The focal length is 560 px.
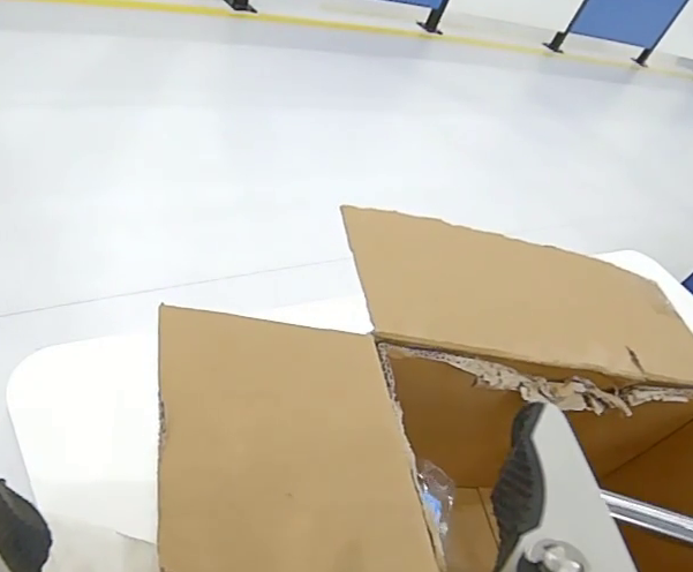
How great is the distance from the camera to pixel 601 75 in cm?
454.2

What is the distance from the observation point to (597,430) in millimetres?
424

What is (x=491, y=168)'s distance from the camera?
2703 mm

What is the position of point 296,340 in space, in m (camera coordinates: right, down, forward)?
(-0.025, 0.028, 0.287)

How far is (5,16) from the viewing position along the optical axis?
207.9cm

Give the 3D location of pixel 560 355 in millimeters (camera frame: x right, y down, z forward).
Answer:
(135, 45, 371)

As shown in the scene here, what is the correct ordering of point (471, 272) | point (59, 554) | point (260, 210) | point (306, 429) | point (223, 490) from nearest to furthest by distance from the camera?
point (223, 490)
point (306, 429)
point (59, 554)
point (471, 272)
point (260, 210)

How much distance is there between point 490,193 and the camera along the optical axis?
2.524 m

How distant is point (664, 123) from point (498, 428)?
4515 mm

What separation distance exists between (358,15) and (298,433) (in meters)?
3.581

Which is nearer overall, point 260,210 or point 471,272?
point 471,272

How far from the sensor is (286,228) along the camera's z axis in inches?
70.03

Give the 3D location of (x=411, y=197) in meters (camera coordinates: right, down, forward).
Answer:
(0.235, -0.322, 2.216)

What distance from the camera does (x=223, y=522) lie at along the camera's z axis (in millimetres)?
204

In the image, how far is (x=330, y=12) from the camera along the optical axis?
10.989 feet

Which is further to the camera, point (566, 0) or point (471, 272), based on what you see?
point (566, 0)

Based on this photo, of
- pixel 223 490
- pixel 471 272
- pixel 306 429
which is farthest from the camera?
pixel 471 272

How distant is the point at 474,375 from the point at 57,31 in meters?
2.382

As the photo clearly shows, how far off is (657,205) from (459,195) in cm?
135.4

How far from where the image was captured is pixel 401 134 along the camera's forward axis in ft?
8.488

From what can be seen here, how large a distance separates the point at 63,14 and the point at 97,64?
40.6 cm

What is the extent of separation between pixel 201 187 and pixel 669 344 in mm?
1533
